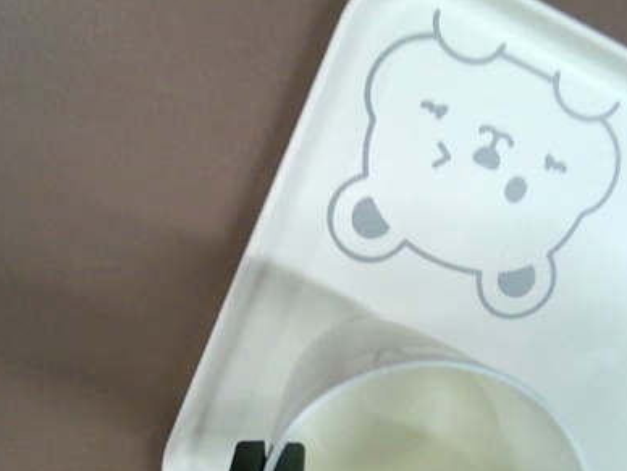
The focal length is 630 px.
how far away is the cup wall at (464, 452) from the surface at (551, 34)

Roughly 14.5 cm in a straight line.

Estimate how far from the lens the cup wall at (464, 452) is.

The camera is 19.5 cm from the cup wall at (464, 452).

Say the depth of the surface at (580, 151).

It's about 23.1 cm away.

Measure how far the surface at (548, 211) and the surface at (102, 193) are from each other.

Close to 16.0 cm.

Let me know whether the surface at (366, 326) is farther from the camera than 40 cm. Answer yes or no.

no

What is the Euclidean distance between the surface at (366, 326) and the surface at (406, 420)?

It's about 3.5 cm.

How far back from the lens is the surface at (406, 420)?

The surface at (406, 420) sits about 21.6 cm away.

